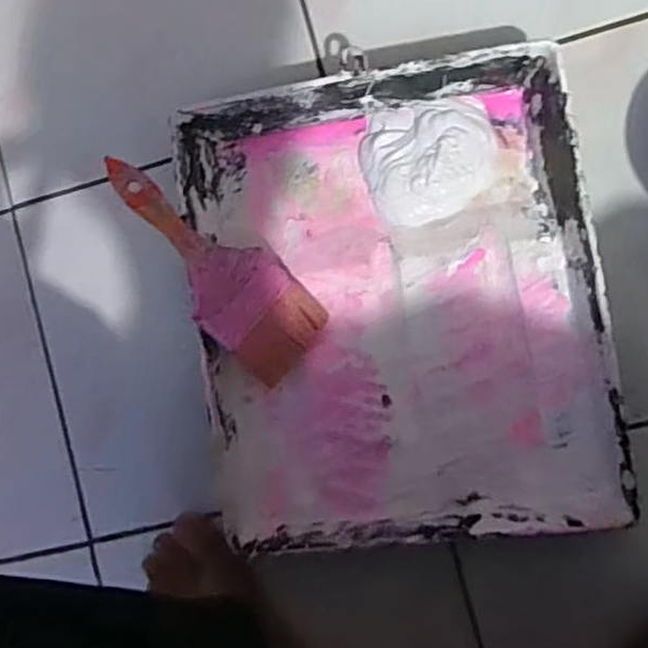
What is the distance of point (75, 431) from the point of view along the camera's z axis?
624mm

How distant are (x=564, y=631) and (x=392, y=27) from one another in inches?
21.78

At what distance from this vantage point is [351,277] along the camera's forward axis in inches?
22.28

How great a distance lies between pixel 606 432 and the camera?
1.764 feet

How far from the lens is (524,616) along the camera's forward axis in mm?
718

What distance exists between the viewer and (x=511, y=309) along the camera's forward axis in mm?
549

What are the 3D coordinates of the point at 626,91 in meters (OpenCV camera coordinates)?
(0.234, -0.182, 0.551)

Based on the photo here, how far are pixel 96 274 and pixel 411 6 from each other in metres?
0.356

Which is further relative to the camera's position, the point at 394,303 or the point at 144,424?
the point at 144,424

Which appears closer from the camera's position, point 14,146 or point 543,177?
point 543,177

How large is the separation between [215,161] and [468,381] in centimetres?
26.9

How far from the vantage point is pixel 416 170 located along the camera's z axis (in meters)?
0.550

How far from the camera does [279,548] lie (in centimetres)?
55.3

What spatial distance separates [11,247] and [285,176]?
0.846 ft

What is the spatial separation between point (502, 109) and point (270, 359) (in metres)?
0.270

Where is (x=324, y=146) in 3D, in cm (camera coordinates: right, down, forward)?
(-0.1, -14.9, 57.9)

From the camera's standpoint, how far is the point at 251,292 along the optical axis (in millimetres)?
539

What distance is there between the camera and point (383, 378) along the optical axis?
0.564m

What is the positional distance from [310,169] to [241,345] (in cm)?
15.8

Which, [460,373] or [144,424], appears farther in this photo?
[144,424]

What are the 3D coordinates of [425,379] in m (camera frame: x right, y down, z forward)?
(0.076, 0.040, 0.562)
